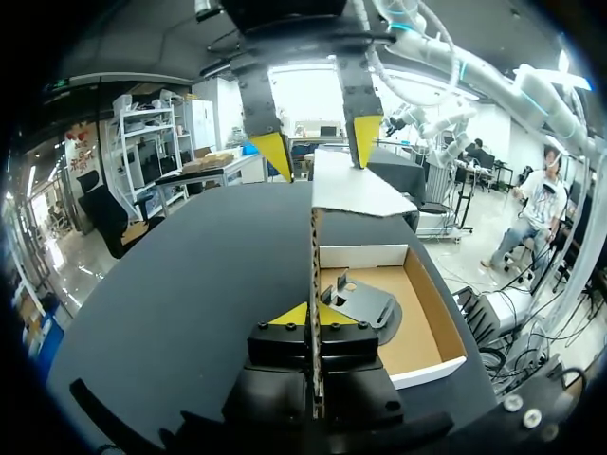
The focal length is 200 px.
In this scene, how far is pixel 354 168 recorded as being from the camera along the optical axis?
0.419ft

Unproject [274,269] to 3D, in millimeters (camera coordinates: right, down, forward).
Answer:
(-61, 57, 317)

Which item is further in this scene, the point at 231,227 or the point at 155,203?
the point at 155,203

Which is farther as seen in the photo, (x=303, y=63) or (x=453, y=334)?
(x=303, y=63)

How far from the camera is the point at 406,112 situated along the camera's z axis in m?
1.09

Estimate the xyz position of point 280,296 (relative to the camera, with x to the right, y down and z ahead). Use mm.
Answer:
(-45, 86, 268)

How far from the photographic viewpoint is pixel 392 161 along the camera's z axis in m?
1.18

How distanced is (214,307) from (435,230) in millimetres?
1850

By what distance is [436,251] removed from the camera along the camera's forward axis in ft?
5.10

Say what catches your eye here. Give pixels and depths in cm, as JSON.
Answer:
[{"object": "phone stand", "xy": [365, 304], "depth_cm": 23.0}]

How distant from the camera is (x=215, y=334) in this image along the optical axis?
208 millimetres

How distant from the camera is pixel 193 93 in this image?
303.0cm

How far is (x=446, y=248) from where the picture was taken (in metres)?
1.58

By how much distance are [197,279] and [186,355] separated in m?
0.15

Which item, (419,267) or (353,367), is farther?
(419,267)

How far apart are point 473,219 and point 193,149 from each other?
4665 mm

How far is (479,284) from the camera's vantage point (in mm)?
1146

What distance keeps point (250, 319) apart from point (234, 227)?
0.27 meters
